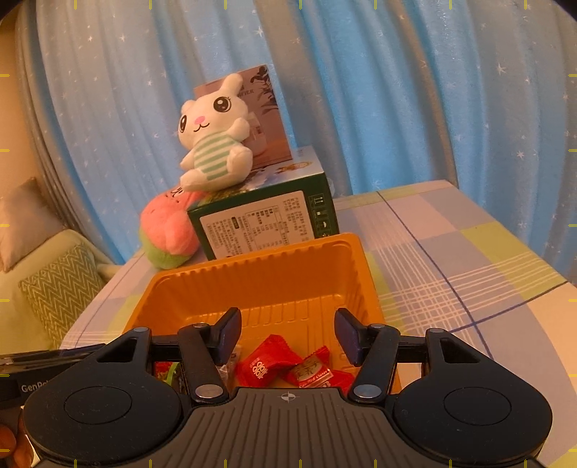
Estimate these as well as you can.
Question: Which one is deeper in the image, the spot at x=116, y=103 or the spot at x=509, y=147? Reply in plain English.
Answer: Of the spot at x=509, y=147 and the spot at x=116, y=103, the one sitting further away is the spot at x=116, y=103.

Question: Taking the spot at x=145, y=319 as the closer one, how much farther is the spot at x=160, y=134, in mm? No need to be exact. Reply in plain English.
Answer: The front-to-back separation from the spot at x=145, y=319 back to the spot at x=160, y=134 is 422 mm.

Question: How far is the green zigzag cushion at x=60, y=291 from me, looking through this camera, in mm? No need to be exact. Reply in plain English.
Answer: The green zigzag cushion at x=60, y=291 lies at roughly 835 mm from the camera.

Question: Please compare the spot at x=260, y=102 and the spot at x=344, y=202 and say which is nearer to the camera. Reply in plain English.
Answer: When the spot at x=260, y=102 and the spot at x=344, y=202 are compared by distance to the camera, the closer is the spot at x=260, y=102.

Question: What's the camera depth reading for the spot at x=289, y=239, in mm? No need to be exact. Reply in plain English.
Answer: As far as I can tell, the spot at x=289, y=239 is 385 mm from the camera.

